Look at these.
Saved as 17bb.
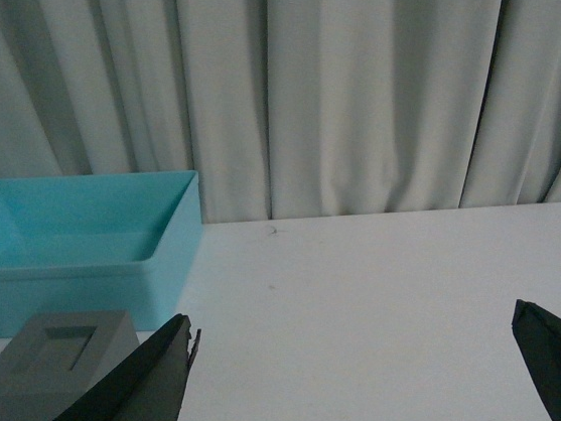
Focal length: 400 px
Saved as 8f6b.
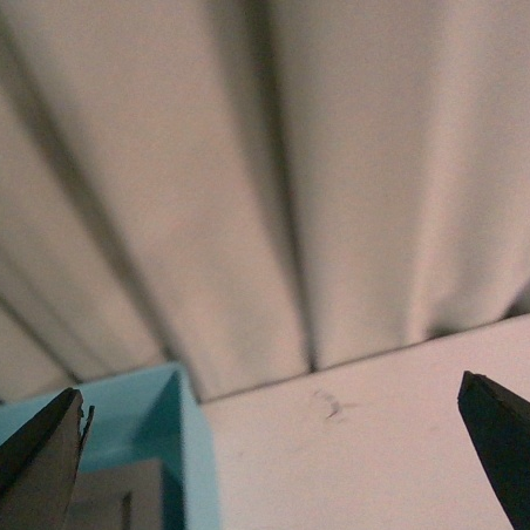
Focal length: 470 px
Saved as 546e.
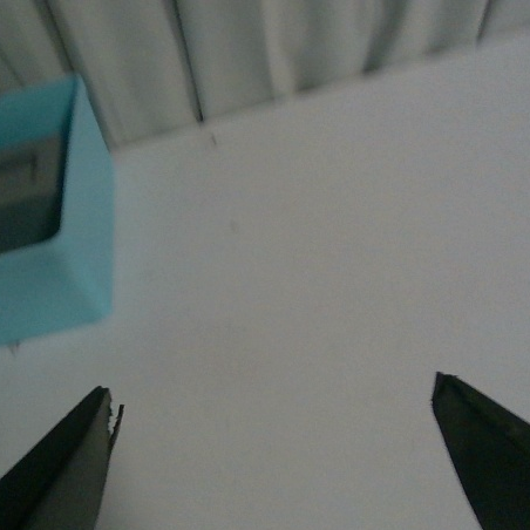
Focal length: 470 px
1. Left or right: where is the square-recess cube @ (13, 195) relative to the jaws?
Left
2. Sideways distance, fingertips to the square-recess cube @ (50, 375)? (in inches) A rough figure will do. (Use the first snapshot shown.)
Left: 8 inches
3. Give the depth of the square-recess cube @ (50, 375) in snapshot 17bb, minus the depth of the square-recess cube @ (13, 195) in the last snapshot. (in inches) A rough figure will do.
-3 inches
